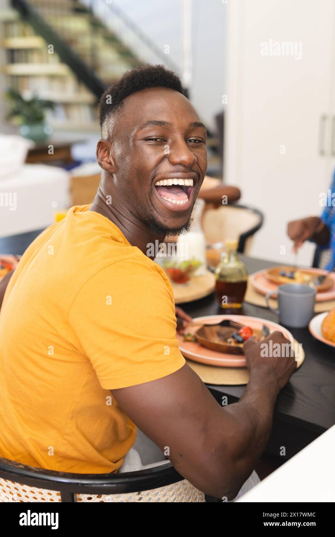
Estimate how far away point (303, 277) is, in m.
1.645
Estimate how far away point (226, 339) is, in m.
1.253
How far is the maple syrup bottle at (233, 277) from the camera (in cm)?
149.0
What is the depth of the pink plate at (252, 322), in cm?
121.9
